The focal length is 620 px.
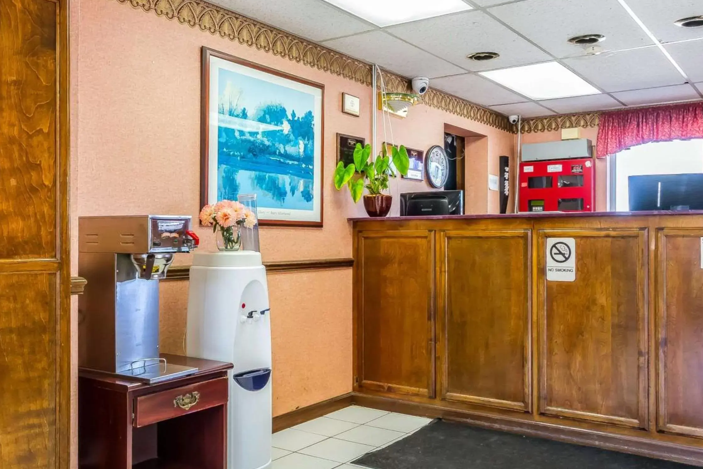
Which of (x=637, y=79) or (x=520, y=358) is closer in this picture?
(x=520, y=358)

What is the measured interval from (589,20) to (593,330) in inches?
78.9

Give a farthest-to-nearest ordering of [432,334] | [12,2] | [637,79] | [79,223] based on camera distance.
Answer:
[637,79] → [432,334] → [79,223] → [12,2]

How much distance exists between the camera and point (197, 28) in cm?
362

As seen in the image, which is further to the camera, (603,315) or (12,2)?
(603,315)

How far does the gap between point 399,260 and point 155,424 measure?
2136 millimetres

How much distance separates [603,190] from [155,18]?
5.41 metres

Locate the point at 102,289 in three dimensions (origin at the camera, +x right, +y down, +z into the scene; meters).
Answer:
(-1.07, 0.24, 2.70)

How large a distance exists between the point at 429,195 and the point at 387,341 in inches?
47.8

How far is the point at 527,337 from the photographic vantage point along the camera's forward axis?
4.10 metres

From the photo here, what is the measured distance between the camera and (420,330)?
4.58 m

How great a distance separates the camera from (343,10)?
3.82 meters

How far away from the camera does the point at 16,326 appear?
229 cm

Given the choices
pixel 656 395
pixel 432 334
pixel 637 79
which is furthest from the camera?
pixel 637 79

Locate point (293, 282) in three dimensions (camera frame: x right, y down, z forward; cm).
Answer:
(-40, 33, 428)

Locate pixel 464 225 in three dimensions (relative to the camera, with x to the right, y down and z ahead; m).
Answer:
(0.80, -0.07, 4.39)

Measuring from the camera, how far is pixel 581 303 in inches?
155

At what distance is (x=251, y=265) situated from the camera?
3216mm

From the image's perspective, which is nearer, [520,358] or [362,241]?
[520,358]

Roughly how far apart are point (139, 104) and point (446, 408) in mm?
2866

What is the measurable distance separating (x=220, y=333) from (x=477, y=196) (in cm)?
443

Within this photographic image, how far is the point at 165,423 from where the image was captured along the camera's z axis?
3182mm

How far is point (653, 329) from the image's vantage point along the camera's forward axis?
3.69 m
